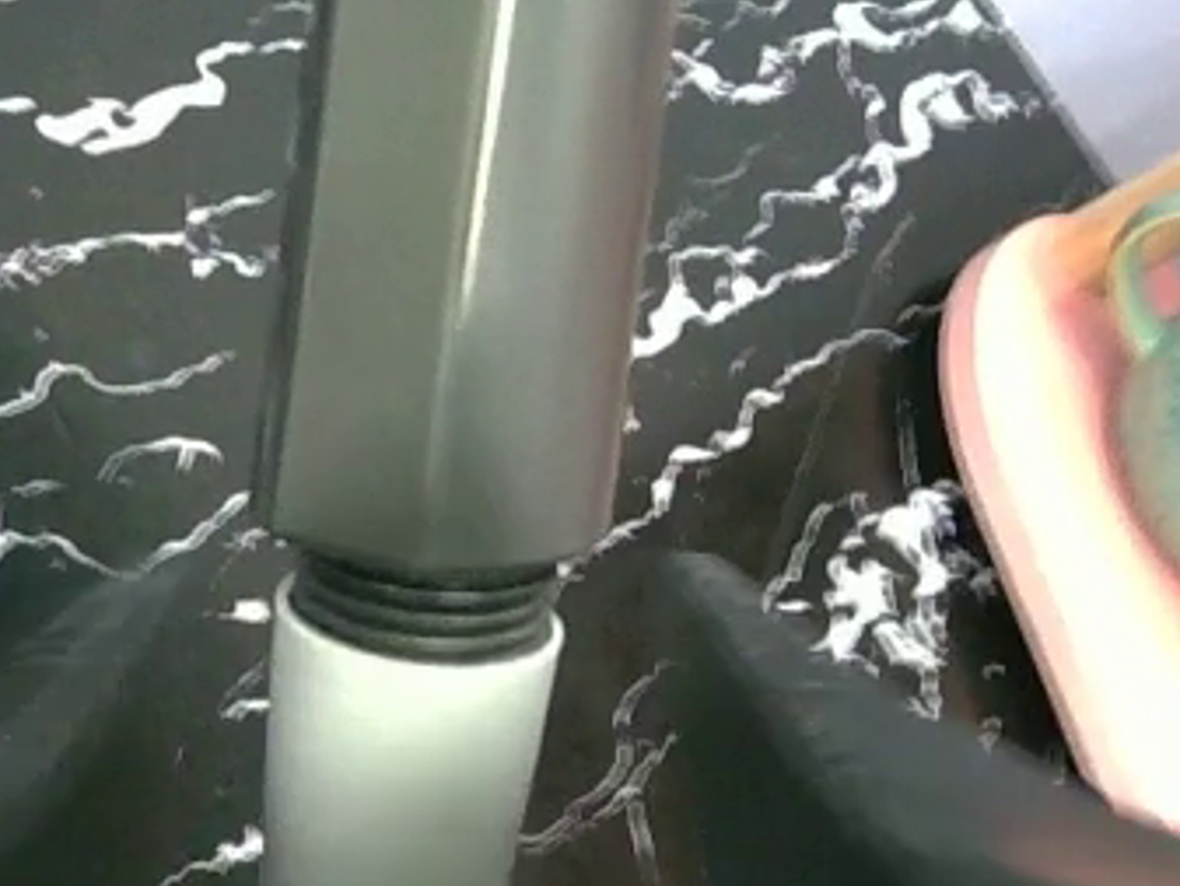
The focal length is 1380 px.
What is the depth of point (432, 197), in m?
0.087
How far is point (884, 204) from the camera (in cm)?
47.9
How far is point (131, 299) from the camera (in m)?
0.313
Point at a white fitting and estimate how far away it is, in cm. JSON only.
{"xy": [404, 807], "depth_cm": 10.1}
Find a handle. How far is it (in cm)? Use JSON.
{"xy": [505, 40], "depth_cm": 8.5}
